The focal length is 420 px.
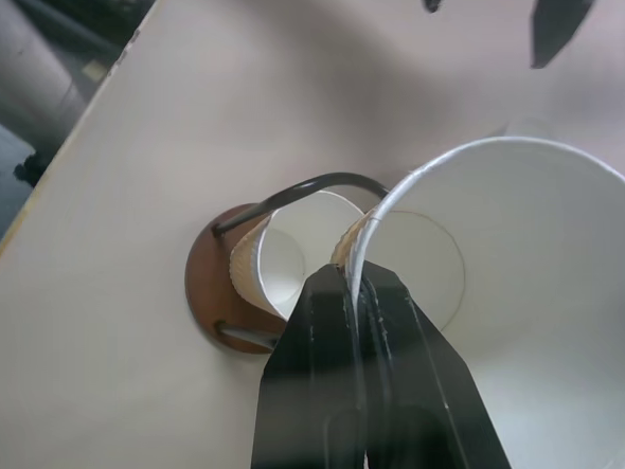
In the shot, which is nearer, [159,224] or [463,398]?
[463,398]

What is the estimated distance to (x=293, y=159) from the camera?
0.326 metres

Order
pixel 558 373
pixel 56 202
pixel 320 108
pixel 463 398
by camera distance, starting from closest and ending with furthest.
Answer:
pixel 463 398
pixel 558 373
pixel 56 202
pixel 320 108

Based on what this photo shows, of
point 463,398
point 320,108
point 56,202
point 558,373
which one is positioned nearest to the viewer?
point 463,398

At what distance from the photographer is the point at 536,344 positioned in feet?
0.400

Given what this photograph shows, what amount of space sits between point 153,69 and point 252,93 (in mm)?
72

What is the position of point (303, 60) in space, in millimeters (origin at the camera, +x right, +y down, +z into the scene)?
(-7, -142, 342)

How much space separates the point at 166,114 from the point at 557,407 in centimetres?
27.3

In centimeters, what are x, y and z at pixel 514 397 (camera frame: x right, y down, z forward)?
(5.6, 4.5, 11.6)

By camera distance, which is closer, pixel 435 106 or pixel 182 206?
pixel 182 206

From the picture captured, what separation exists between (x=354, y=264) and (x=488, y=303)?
0.081 m

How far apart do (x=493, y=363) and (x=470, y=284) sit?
0.030 meters

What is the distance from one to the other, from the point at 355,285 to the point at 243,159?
0.804ft

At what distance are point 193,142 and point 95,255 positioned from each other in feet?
0.326

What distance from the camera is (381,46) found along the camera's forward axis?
382 mm

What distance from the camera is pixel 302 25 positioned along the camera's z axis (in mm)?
346

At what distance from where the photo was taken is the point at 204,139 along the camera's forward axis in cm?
29.6

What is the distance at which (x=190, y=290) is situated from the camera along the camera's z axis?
275mm

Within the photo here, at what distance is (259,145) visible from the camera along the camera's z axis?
31.4cm

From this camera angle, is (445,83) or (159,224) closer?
(159,224)

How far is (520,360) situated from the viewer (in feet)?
0.404

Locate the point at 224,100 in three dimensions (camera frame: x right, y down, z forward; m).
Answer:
(-0.065, -0.099, 0.306)

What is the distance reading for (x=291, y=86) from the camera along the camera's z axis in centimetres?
33.4
